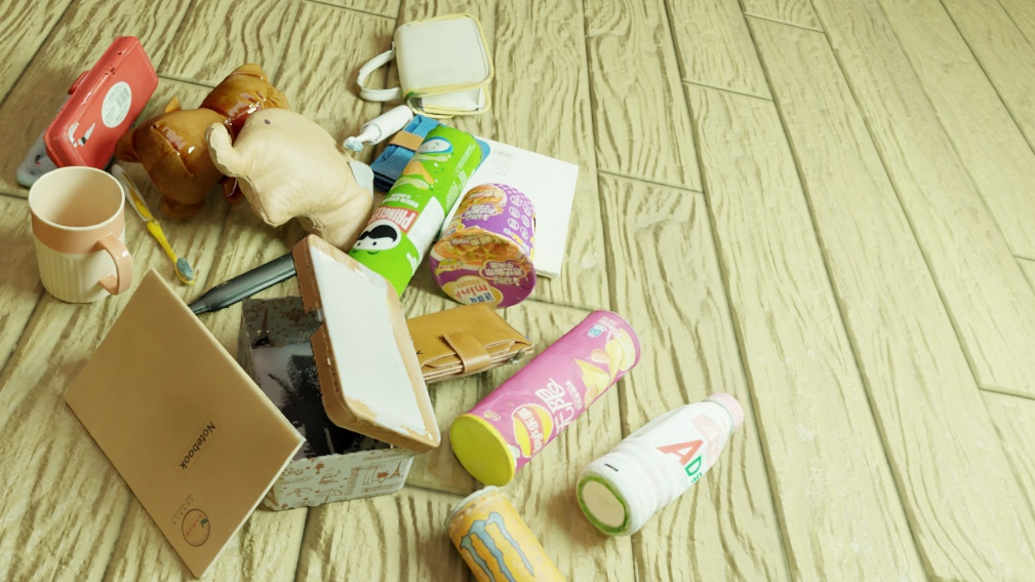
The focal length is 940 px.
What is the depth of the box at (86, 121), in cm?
104.1
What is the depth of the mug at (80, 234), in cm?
88.2
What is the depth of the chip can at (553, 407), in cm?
88.6
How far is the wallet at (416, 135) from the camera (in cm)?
111.4
